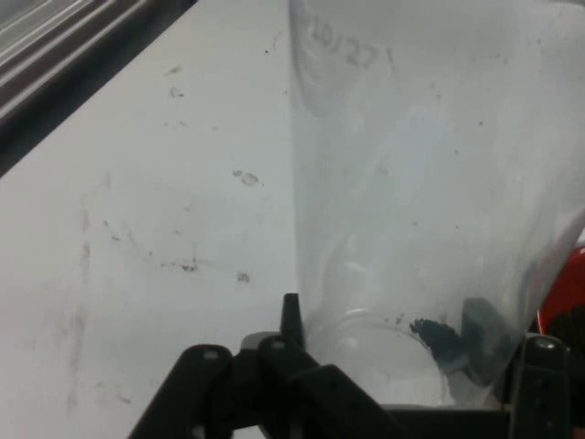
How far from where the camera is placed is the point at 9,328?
1.007ft

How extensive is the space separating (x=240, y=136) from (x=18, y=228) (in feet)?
0.582

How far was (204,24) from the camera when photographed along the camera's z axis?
1.885 feet

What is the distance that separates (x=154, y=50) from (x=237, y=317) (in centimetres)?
31.2

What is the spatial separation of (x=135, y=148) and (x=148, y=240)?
3.81 inches

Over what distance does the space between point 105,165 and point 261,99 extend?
15.3 centimetres

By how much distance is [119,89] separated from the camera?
0.477 metres

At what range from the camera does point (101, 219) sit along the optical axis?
14.56 inches

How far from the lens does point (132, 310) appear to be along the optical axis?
0.323m

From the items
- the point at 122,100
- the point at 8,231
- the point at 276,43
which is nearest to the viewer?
the point at 8,231

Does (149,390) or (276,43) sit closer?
(149,390)

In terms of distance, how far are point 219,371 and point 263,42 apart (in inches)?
19.26

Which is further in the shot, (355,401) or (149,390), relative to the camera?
(149,390)

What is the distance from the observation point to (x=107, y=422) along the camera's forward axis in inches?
10.88

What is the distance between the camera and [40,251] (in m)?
0.347

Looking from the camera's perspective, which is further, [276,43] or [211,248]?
[276,43]

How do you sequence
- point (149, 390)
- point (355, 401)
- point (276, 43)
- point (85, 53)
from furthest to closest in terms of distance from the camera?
1. point (85, 53)
2. point (276, 43)
3. point (149, 390)
4. point (355, 401)

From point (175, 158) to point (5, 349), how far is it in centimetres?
18.1

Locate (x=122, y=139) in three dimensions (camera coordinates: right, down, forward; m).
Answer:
(-0.132, -0.062, 0.431)

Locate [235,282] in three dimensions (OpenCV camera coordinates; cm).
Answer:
(-3.6, 4.0, 34.5)

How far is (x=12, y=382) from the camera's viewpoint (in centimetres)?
28.6

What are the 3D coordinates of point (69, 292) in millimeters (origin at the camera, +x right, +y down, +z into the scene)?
(-131, 43, 328)

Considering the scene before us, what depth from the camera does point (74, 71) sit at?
0.632 metres
